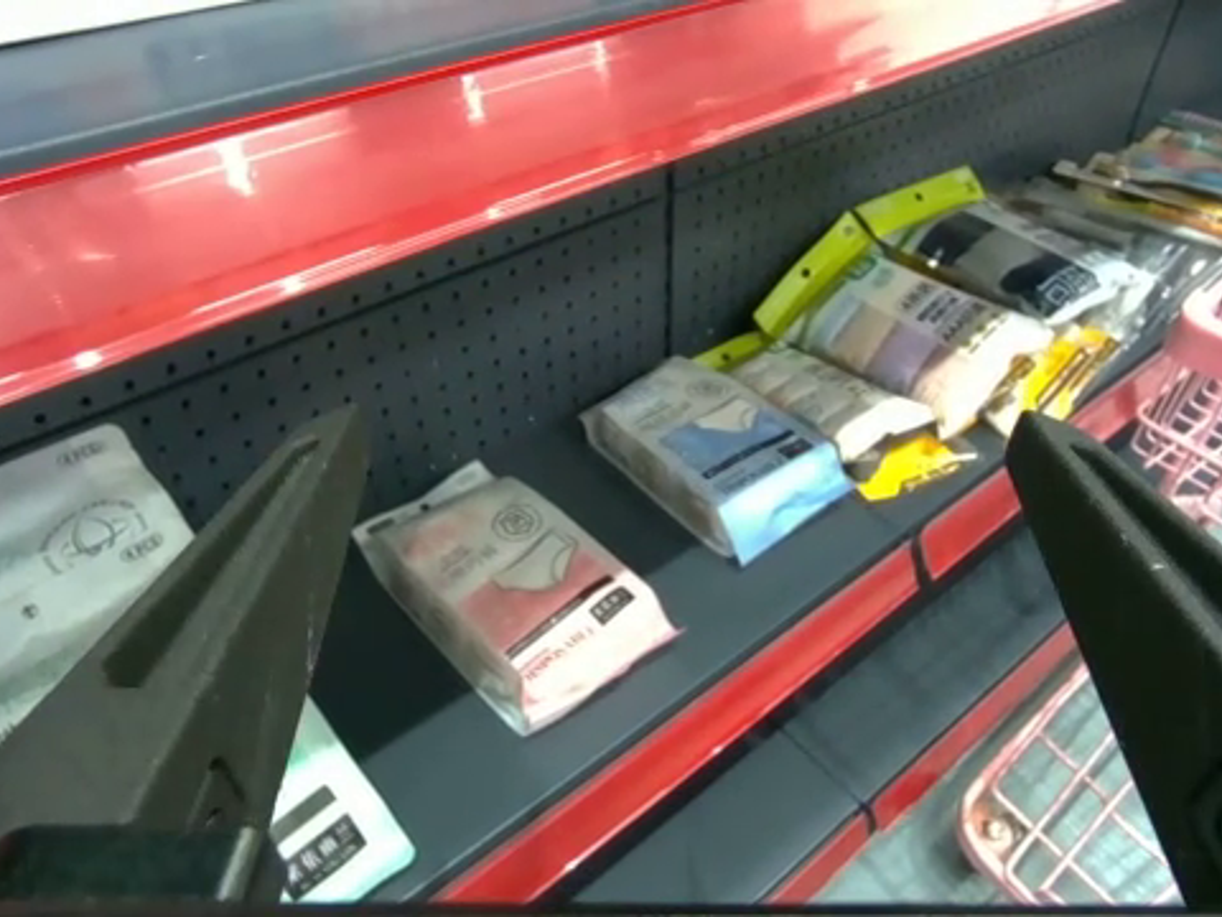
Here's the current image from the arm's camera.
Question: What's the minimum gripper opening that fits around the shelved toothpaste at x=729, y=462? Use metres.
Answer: 0.117

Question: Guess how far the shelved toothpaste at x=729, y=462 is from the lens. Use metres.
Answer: 0.601

